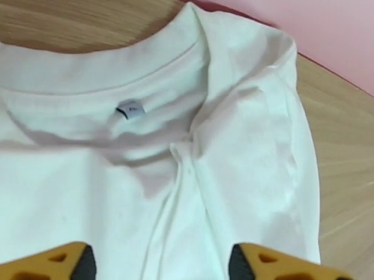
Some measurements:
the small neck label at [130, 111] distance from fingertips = 11.0 centimeters
